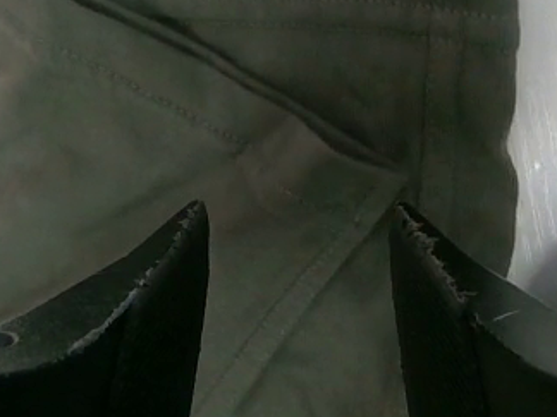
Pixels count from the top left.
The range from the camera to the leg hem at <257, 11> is 16 centimeters.
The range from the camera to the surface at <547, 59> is 15 centimeters.
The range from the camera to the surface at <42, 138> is 18 centimeters.
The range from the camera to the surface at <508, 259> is 16 centimeters.
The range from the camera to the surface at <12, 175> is 19 centimeters.
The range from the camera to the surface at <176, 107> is 17 centimeters.
